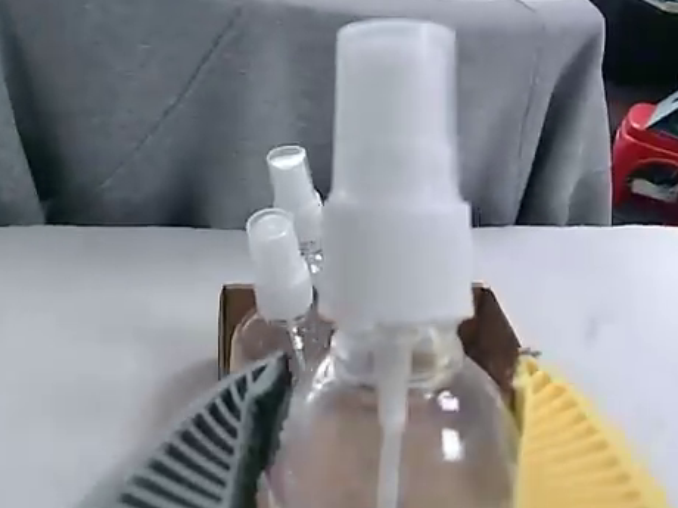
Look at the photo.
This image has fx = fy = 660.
Comparing how far the point at (635,389) and the point at (18,240) are from the camera, the nearer is the point at (635,389).
Seen from the camera, the point at (205,150) lies at a depth of 526 millimetres.
The point at (526,112) is at a depth of 545 millimetres.
From where the picture was taken, the point at (572,218) is about 602 millimetres away.
Straight-line distance, the point at (526,112) to the point at (18,240): 404 millimetres.
The camera sees the point at (212,161) at a depth of 531 millimetres.
The photo places the point at (235,292) at a depth of 409 millimetres.
The estimated distance from the point at (212,161) to the point at (205,150) is 10 millimetres.
